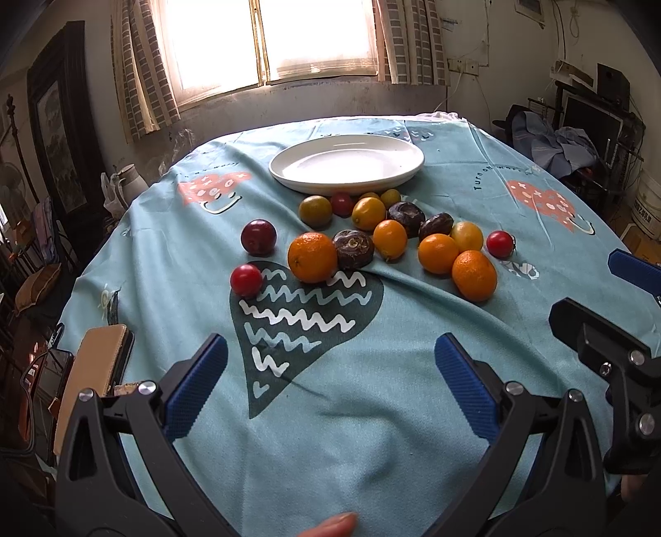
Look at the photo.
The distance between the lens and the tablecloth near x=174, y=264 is 26.9 cm.
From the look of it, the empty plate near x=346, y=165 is 41.9 cm from the camera.
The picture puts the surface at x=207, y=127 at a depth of 106.5 cm.
